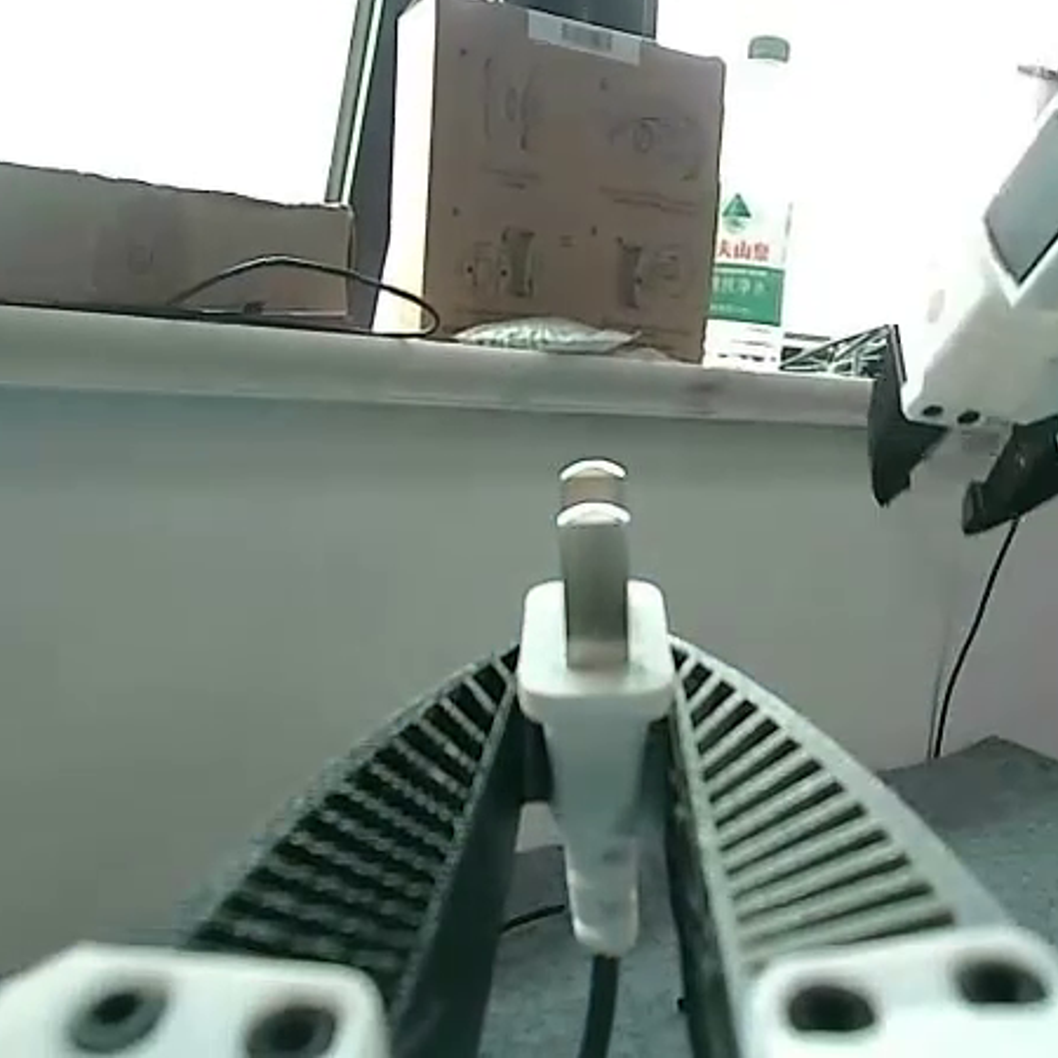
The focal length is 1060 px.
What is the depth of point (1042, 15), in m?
0.96
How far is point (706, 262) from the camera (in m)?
0.59
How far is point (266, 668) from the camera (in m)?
0.48
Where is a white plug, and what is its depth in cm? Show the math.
Pixel: (593, 645)
Opposite edges: (523, 708), (668, 708)
Span in pixels = 668 - 523 = 145 px
Actual span ≈ 1.6 cm
Depth = focal length × actual span / span in pixels = 1060 × 1.6 / 145 = 11.7 cm
